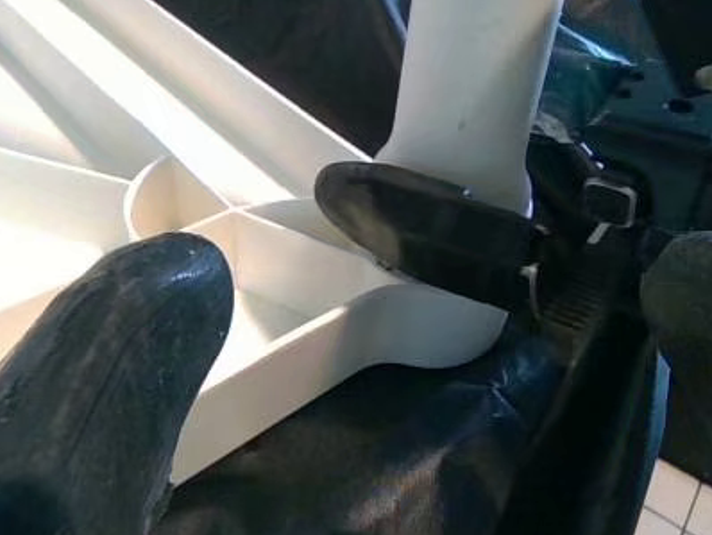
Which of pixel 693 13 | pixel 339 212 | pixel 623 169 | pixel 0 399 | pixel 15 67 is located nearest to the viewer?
pixel 0 399

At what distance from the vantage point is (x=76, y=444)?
0.206 feet

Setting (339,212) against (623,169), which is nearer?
(623,169)

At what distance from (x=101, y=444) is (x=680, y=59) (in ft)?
0.437

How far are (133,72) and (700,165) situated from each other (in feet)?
0.789

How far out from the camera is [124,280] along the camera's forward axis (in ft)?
0.259

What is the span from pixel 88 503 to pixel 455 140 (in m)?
0.139

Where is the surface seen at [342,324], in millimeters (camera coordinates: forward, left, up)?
(190, 3, -15)

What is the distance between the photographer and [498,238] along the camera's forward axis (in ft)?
0.601

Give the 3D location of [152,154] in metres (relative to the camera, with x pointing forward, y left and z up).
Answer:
(0.245, 0.069, 0.038)

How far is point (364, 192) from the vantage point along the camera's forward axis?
0.196 metres

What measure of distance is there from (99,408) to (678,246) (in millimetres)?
73

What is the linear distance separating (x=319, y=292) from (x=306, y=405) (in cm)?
3.6

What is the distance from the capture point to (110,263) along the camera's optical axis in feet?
0.272

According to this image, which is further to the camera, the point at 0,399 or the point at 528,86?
the point at 528,86

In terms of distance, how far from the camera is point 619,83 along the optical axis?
0.175 meters

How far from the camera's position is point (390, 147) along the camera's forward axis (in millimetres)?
199

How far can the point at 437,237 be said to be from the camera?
0.190 m

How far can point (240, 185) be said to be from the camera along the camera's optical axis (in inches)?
10.02

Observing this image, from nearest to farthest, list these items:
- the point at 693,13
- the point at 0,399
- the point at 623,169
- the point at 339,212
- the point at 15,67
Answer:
the point at 0,399, the point at 693,13, the point at 623,169, the point at 339,212, the point at 15,67

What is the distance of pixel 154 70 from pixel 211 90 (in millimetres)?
42

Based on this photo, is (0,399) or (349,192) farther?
(349,192)

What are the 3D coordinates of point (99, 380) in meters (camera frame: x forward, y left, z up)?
(0.067, 0.023, -0.010)
